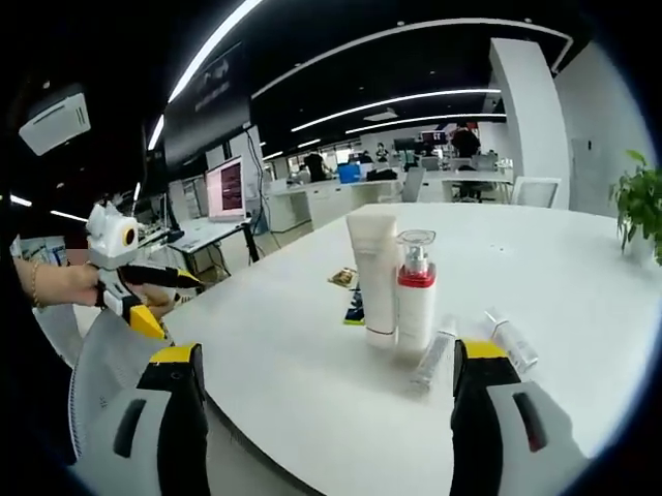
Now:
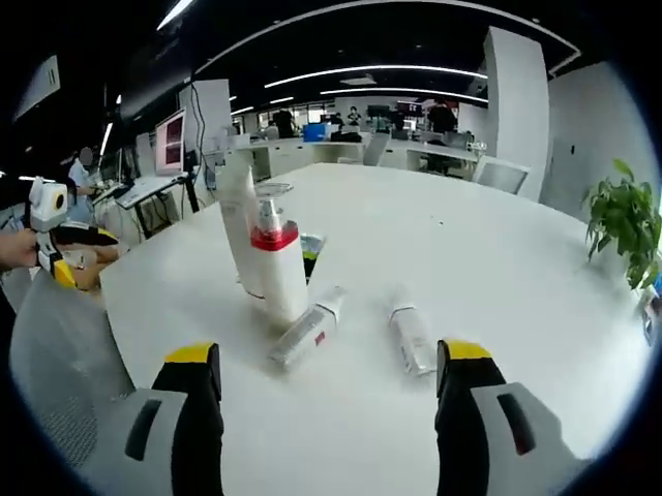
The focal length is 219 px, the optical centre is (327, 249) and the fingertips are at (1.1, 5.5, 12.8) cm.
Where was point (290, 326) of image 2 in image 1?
[423, 353]
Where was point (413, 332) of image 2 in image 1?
[515, 338]
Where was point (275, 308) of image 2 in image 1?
[411, 340]
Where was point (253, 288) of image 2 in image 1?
[381, 325]
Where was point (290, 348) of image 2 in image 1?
[431, 371]
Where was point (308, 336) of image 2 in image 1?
[442, 358]
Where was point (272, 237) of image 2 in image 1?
[422, 276]
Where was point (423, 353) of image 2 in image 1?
[526, 352]
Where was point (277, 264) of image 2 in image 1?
[425, 299]
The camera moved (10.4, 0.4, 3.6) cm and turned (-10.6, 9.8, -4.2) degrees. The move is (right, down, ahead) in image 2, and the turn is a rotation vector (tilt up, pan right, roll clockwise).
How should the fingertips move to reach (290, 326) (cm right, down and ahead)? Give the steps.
Same point in image 1: (423, 353)
Lens distortion: too large to triangulate
Depth by eye ≈ 23.1 cm
Right of the camera ≈ -4.2 cm
Down from the camera ≈ 8.6 cm
From the fingertips = (right, down, depth) − fingertips = (-4.2, 8.6, 23.1) − (1.1, 5.5, 12.8) = (-5.3, 3.1, 10.3) cm
Would closing now pinch that exact spot? no
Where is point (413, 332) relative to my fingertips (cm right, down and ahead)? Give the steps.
Same point in image 1: (515, 338)
Lens distortion: too large to triangulate
Depth by eye ≈ 20.0 cm
Right of the camera ≈ 8.7 cm
Down from the camera ≈ 8.6 cm
From the fingertips = (right, down, depth) − fingertips = (8.7, 8.6, 20.0) − (1.1, 5.5, 12.8) = (7.6, 3.1, 7.2) cm
Would closing now pinch that exact spot? no
